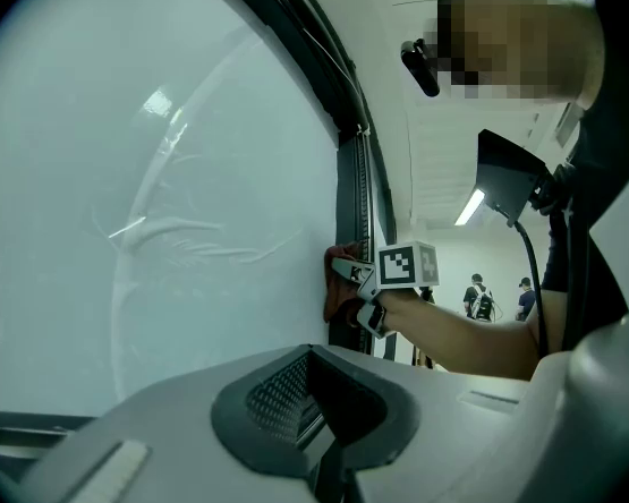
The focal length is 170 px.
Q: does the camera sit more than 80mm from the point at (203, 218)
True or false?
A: True.
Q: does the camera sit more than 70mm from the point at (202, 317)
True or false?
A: True.
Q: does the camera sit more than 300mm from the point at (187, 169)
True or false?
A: False.
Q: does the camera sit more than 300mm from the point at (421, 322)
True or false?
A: False.
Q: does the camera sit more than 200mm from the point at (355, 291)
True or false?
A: True.
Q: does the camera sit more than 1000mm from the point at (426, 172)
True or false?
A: True.
